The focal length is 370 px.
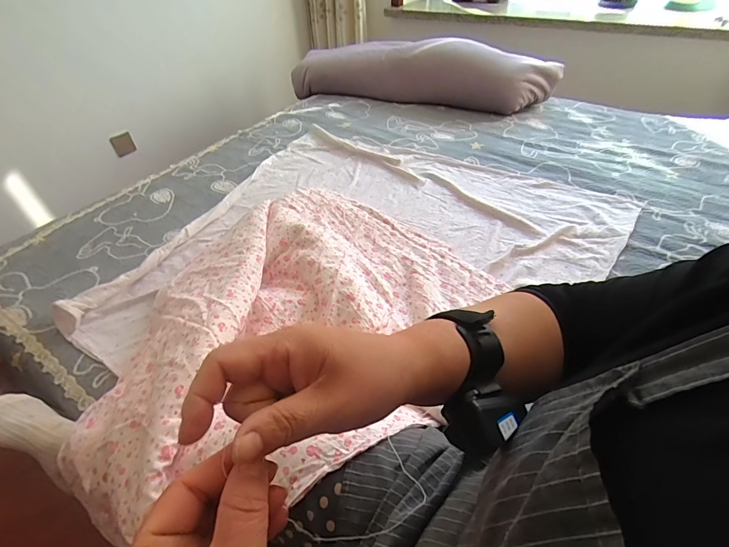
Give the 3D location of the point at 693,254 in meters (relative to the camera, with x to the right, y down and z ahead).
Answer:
(0.743, -0.042, 0.842)

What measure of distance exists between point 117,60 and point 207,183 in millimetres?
966

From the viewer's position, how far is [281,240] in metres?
0.771

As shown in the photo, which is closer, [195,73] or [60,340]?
[60,340]

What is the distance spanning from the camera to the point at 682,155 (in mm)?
1165

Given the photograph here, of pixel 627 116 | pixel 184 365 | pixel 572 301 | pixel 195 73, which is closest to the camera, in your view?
pixel 572 301

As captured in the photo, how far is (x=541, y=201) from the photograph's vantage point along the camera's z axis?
3.290ft

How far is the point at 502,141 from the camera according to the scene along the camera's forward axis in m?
1.244

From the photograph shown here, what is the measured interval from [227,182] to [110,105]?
962 mm

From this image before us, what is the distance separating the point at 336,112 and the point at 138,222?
83.1 cm

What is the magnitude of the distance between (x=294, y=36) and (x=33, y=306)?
82.17 inches

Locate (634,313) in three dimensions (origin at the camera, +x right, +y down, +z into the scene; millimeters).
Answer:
(191, 28, 264)

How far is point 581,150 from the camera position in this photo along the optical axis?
1.209 meters

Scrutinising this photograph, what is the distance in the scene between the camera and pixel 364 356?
0.685 ft

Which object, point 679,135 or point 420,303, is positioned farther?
point 679,135

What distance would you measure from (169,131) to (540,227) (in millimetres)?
1696

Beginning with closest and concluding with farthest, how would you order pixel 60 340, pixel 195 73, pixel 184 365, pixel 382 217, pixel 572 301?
pixel 572 301, pixel 184 365, pixel 60 340, pixel 382 217, pixel 195 73

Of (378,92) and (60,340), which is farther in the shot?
(378,92)

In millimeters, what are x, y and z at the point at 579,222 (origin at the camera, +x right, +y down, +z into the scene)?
(531, -126, 921)

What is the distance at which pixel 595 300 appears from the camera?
319mm

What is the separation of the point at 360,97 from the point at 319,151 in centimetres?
47.9

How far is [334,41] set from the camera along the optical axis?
2258 mm

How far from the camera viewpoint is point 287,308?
673 millimetres
